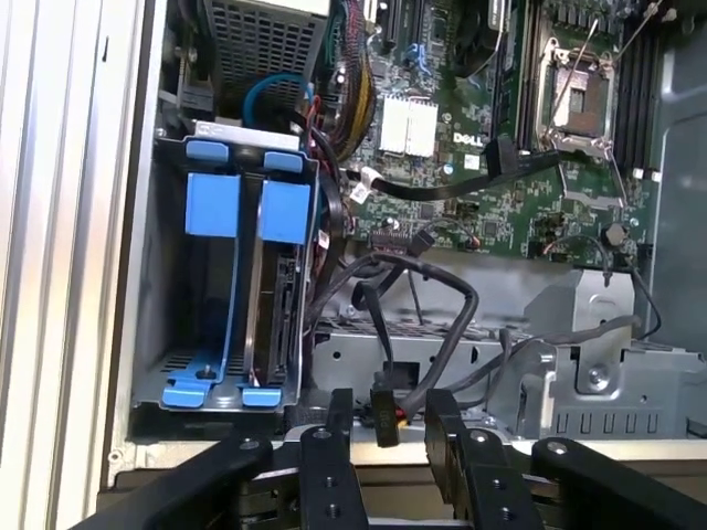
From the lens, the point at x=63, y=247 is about 0.306 metres away.
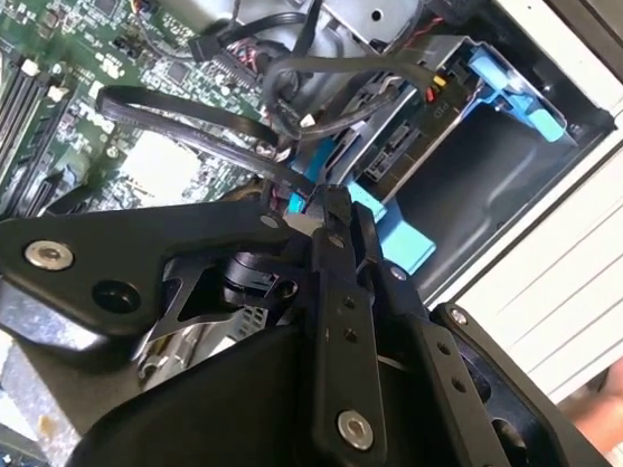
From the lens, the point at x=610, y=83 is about 0.159 metres away.
